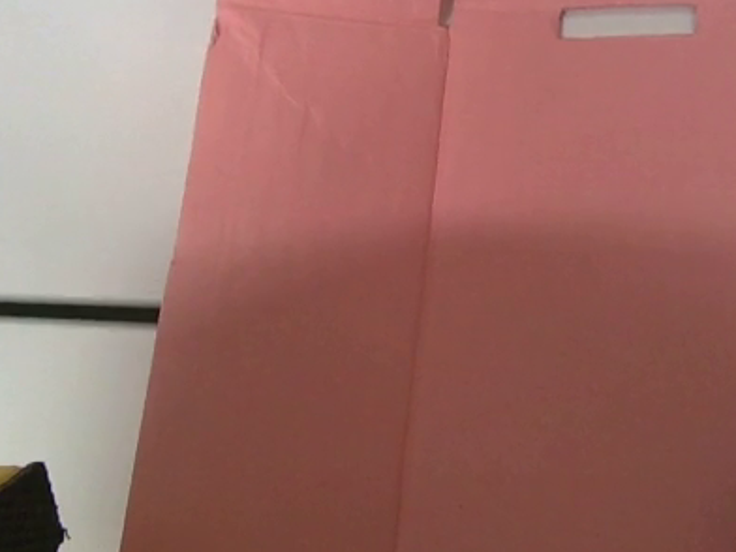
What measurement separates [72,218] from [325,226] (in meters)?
0.052

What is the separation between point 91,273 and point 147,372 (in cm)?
2.2

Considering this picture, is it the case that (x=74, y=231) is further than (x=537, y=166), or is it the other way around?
(x=74, y=231)

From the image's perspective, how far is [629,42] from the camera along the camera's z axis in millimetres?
110

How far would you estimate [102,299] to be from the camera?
0.439 ft

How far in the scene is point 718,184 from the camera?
0.338ft

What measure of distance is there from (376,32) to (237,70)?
0.025 meters

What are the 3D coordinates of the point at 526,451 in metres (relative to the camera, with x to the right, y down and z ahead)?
(0.023, 0.025, 0.106)

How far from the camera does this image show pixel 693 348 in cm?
10.1

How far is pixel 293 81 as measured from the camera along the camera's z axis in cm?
12.3

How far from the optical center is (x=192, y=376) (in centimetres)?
12.0

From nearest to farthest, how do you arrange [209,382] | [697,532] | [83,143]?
1. [697,532]
2. [209,382]
3. [83,143]

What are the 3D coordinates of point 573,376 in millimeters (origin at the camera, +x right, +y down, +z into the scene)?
(29, 14, 106)

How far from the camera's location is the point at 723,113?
0.341ft

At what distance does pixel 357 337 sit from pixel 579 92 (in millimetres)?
51

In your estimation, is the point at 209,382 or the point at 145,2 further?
the point at 145,2

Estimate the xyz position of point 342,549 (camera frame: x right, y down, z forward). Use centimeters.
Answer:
(-0.4, 4.0, 11.1)

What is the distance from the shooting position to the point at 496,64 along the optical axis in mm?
116

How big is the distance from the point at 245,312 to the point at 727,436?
0.073 meters

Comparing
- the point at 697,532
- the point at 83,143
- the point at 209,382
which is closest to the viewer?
the point at 697,532

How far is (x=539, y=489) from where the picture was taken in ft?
0.344

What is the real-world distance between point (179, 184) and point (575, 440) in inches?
3.10
